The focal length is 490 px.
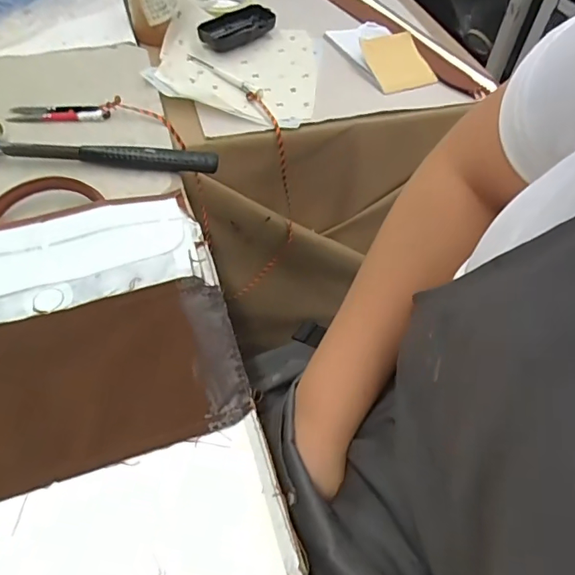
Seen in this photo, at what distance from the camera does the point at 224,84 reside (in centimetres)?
60.8

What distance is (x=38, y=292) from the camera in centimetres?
38.2

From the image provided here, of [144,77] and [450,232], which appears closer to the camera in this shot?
[450,232]

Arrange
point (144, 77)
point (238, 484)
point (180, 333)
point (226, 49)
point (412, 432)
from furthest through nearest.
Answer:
point (226, 49) → point (144, 77) → point (180, 333) → point (238, 484) → point (412, 432)

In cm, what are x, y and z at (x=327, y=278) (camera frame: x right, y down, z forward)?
(6.5, -1.6, 79.0)

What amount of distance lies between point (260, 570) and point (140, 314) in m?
0.189

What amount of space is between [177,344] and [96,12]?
1.817 ft

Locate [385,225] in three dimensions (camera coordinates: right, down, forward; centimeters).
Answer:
(6.9, -4.4, 34.2)

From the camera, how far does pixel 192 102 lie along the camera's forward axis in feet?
1.880

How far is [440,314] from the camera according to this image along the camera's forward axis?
25.0cm

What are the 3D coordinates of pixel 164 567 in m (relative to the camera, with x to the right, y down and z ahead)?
(-0.067, 0.153, 0.278)

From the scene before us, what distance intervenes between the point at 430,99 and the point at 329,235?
0.752ft

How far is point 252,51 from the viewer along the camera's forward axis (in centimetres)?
65.8

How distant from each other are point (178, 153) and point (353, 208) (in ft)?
0.978

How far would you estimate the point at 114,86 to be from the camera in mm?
571

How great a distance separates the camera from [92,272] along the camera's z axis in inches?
15.45

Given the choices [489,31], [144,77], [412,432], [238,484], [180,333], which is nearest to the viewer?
[412,432]

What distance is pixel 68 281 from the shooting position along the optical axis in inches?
15.30

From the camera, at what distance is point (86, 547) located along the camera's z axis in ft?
0.939

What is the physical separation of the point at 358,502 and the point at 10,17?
68.7 centimetres

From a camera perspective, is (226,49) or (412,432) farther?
(226,49)

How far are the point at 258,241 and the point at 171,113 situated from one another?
20.3cm

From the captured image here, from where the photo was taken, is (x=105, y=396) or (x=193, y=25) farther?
(x=193, y=25)
